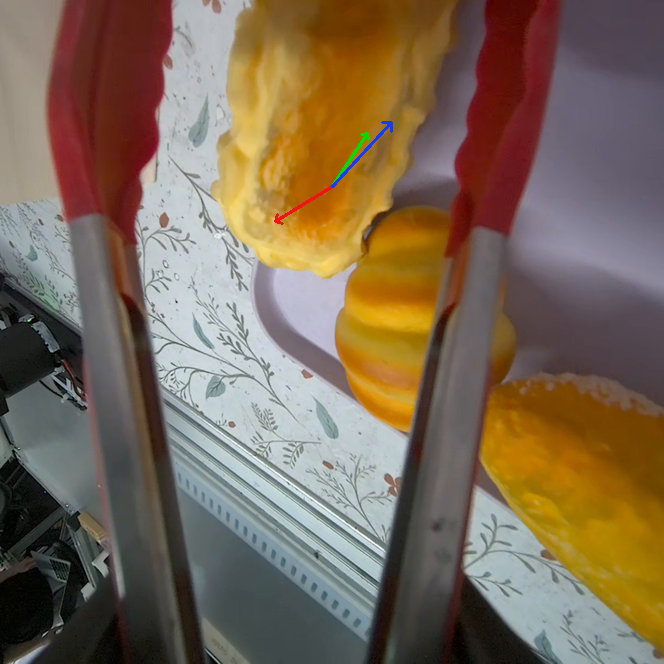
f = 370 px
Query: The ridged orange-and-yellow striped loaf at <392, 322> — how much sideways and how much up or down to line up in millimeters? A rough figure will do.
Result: Right: 39 mm and up: 28 mm.
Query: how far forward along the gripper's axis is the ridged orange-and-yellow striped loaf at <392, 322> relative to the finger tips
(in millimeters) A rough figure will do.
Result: About 57 mm.
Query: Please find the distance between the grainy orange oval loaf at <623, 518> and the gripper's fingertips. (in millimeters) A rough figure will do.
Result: About 96 mm.
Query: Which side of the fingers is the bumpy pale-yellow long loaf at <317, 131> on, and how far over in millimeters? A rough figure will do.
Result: Right: 11 mm.
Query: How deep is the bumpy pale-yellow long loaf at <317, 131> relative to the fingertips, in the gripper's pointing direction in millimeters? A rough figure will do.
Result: About 69 mm.
